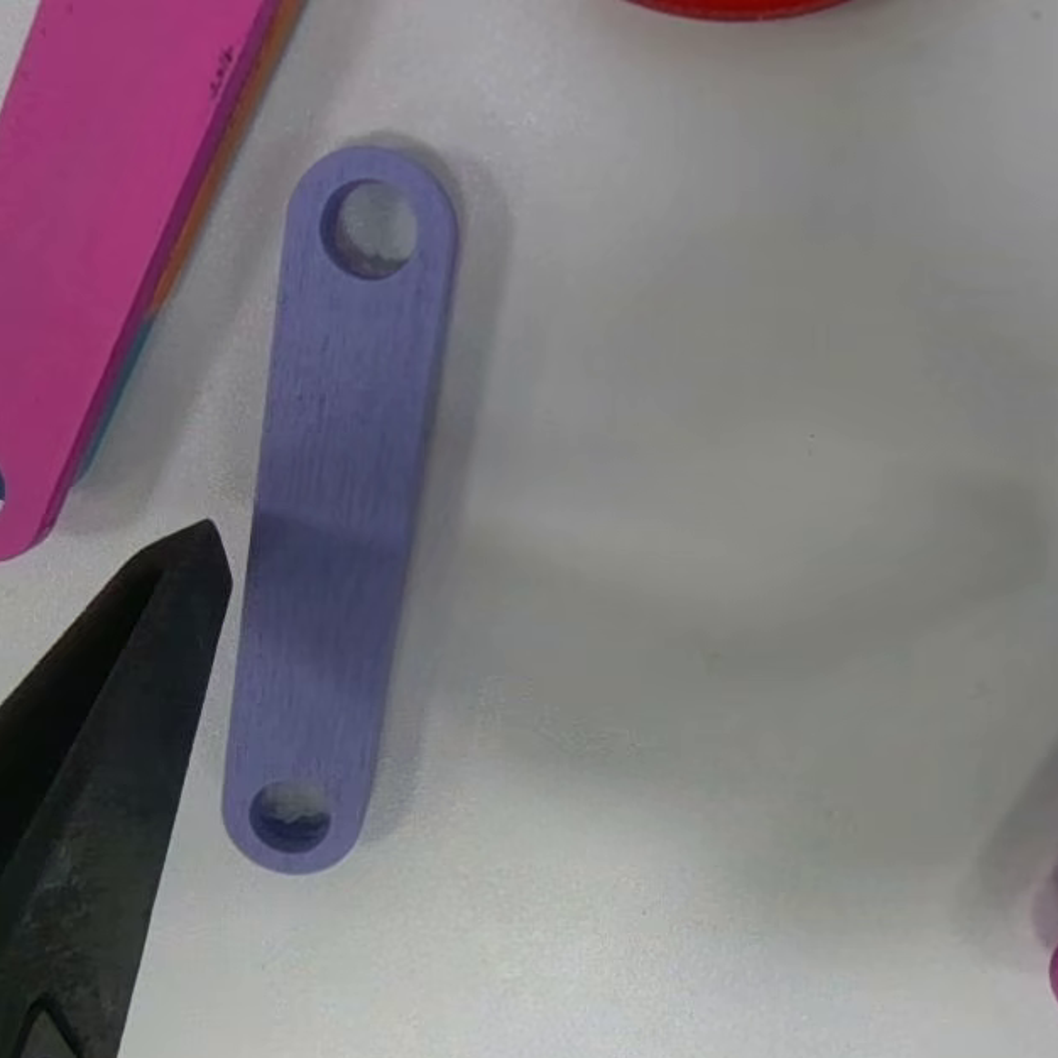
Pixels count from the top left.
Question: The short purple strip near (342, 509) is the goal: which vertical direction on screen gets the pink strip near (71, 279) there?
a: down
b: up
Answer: a: down

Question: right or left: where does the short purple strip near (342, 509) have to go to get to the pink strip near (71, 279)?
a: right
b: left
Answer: b: left

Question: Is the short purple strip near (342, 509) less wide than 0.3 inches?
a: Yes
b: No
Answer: b: No

